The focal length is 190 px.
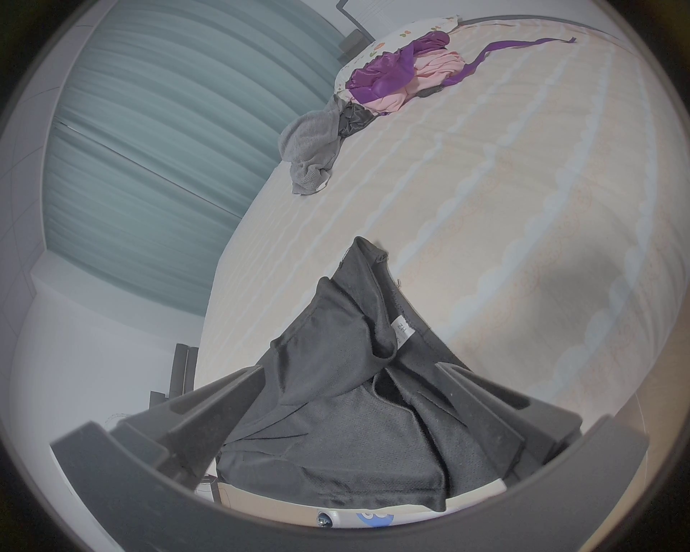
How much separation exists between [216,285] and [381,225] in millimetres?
1130

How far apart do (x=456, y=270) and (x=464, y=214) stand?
0.177 feet

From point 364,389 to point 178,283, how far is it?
250.0 cm

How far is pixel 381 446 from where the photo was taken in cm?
10.9

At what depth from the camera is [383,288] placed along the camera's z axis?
17.3 cm

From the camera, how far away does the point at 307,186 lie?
1.193 feet

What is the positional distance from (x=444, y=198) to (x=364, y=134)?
29.6cm

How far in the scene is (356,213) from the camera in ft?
0.830

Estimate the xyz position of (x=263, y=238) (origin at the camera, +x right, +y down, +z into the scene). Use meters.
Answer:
(-0.251, -0.119, 0.545)

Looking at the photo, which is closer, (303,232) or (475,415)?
(475,415)

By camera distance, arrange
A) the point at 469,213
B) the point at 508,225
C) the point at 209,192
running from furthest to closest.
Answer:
1. the point at 209,192
2. the point at 469,213
3. the point at 508,225

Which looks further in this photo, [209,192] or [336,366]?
[209,192]

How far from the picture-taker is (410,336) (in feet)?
0.464

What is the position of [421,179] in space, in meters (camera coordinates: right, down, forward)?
(0.089, -0.112, 0.192)

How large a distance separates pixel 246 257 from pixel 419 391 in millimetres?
672

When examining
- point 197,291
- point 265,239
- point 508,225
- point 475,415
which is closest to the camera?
point 475,415

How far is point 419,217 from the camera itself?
17.8 cm

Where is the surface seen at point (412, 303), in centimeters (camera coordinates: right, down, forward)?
(5.9, 2.3, 15.4)

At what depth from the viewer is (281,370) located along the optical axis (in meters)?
0.218

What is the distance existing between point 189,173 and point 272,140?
72.7cm

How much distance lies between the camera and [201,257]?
5.327ft

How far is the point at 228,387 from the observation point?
0.062 m

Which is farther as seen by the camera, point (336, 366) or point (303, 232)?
point (303, 232)
